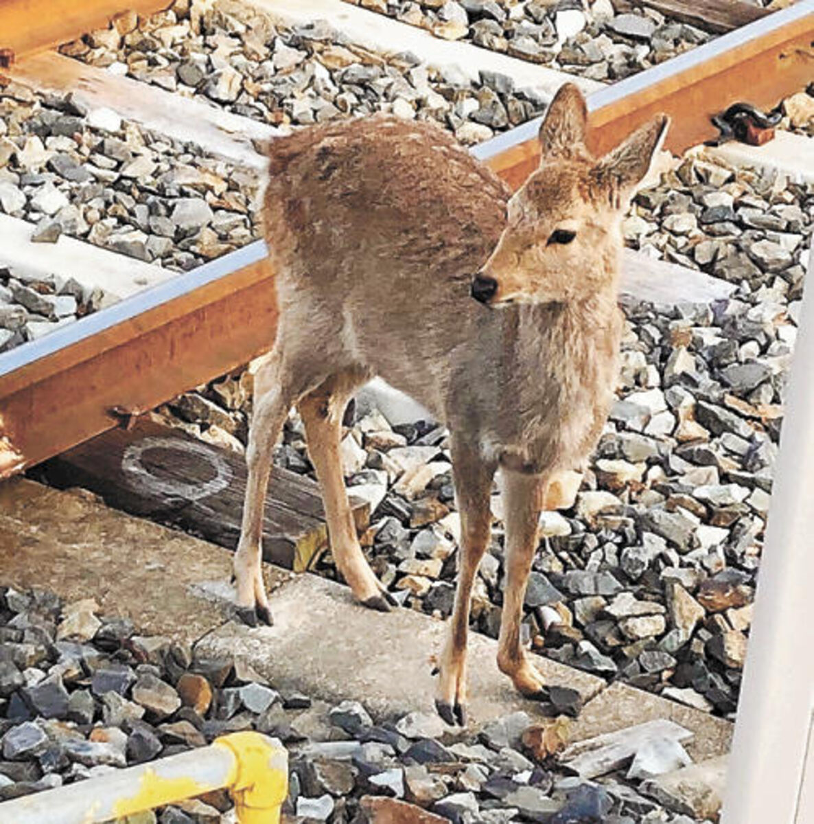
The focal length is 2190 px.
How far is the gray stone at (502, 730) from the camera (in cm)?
351.6
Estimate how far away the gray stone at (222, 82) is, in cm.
584.0
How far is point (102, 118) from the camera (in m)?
5.555
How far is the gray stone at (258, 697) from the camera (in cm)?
356.1
